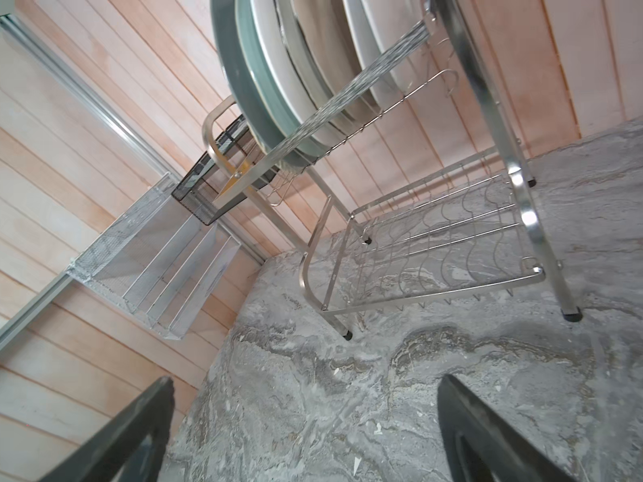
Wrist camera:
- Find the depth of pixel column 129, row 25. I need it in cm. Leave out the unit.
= 60.7
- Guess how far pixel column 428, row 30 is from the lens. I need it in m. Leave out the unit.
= 0.182
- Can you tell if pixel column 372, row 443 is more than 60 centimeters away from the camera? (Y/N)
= N
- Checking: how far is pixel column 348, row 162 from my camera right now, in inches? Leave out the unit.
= 26.5
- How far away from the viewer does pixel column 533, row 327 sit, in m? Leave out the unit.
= 0.334
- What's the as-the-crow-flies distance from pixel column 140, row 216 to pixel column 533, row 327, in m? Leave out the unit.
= 0.866
